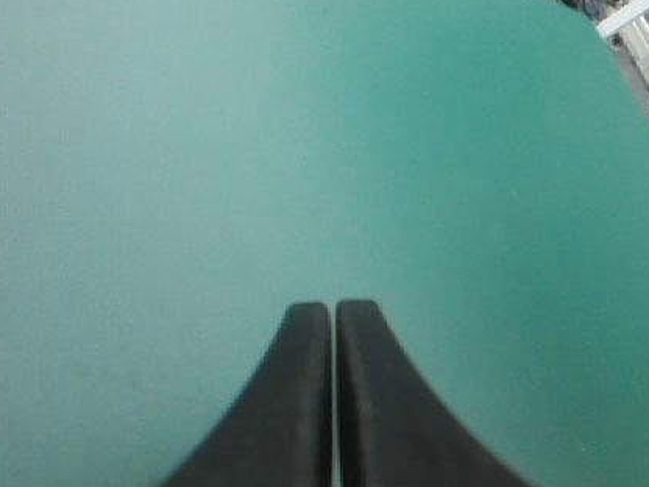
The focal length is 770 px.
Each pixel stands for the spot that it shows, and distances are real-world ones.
the spot at pixel column 446, row 306 to the spot at pixel column 563, row 225 straight line ... 175 mm.
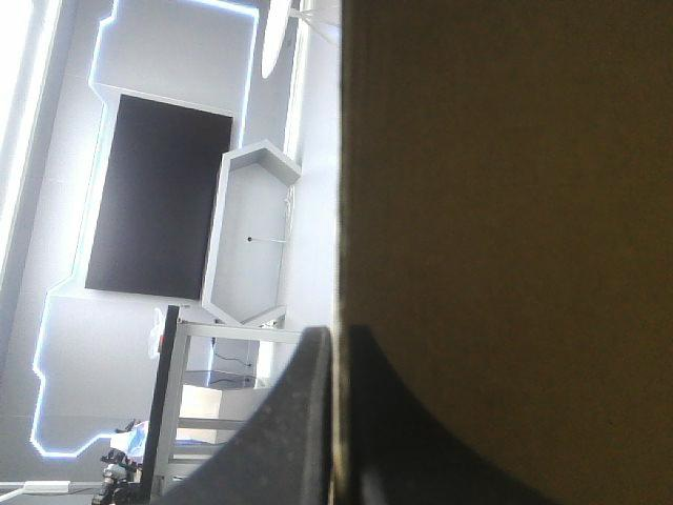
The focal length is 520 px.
the spot at pixel column 452, row 458 to the spot at pixel column 286, row 463 straight line ... 21 mm.
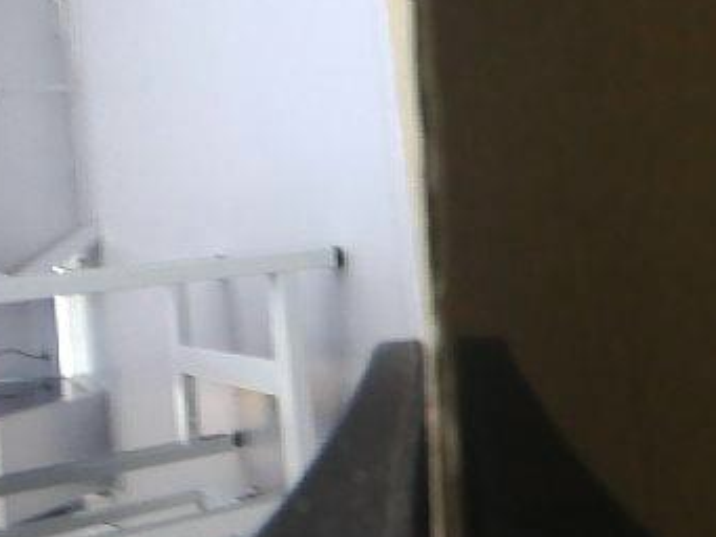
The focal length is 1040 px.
the spot at pixel column 376, row 506 to the spot at pixel column 385, row 326 straight line ... 2481 mm.
